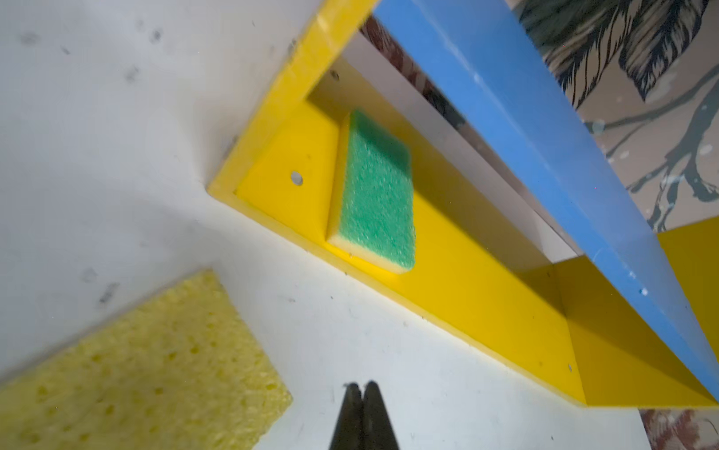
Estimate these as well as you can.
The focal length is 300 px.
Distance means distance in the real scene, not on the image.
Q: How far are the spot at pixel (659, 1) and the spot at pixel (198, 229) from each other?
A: Roughly 559 millimeters.
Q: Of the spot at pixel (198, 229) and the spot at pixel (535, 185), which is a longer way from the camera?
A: That would be the spot at pixel (198, 229).
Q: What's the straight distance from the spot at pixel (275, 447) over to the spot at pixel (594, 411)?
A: I get 492 millimeters.
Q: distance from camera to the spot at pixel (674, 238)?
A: Maybe 397 millimeters.
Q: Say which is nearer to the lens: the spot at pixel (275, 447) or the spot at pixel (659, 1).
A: The spot at pixel (275, 447) sits closer.
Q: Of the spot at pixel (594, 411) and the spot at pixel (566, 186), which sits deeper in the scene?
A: the spot at pixel (594, 411)
